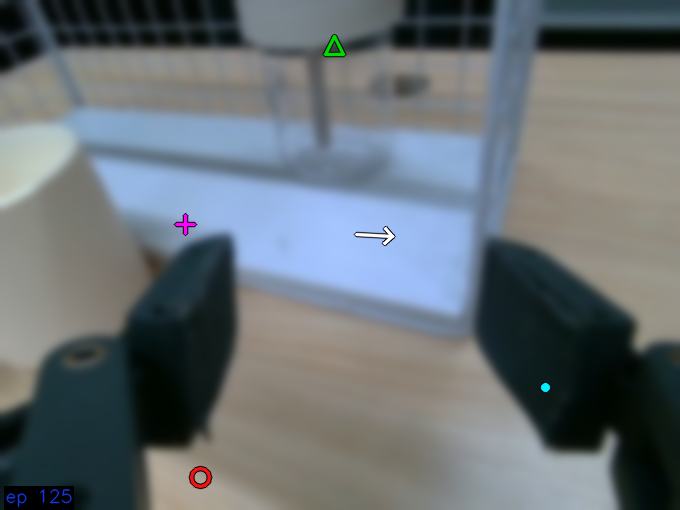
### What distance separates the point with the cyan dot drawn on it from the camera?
3.2 inches

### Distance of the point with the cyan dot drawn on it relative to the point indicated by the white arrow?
6.3 inches

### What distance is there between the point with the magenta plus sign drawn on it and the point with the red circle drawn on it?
5.7 inches

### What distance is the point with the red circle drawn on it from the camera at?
6.8 inches

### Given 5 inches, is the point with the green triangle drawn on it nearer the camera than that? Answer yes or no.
no

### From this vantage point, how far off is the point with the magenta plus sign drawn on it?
10.5 inches

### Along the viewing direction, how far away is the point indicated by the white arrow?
9.3 inches

